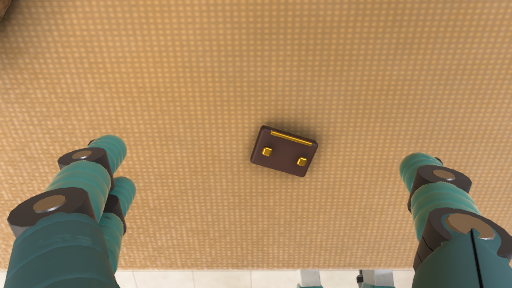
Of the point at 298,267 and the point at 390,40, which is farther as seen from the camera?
the point at 298,267

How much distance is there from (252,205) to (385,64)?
0.572 ft

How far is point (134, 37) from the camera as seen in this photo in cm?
19.7

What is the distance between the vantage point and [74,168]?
0.087m

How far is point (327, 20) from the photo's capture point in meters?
0.192

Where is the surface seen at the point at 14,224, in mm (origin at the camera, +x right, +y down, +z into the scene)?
(-58, 19, 61)

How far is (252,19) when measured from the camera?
19.2 cm

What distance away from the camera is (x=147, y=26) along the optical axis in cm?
19.4

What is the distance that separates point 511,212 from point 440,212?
0.910ft

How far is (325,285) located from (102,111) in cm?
152.9

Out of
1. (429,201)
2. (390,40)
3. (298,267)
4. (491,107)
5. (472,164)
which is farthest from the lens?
(298,267)

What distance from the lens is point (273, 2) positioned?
0.614ft

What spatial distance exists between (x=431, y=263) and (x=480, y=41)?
0.705 ft

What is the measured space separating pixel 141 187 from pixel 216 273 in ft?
4.288

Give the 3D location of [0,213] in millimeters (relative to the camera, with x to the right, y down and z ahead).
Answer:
(-265, 72, 264)

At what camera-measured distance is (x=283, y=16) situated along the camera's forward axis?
0.191 metres

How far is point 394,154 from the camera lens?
235 mm

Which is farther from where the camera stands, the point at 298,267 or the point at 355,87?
the point at 298,267

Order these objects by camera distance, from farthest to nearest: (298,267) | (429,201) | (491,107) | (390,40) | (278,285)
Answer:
(278,285), (298,267), (491,107), (390,40), (429,201)

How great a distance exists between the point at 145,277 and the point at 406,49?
1.607m

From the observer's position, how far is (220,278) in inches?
54.76

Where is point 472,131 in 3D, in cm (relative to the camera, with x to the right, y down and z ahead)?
(19.2, -1.1, 22.6)
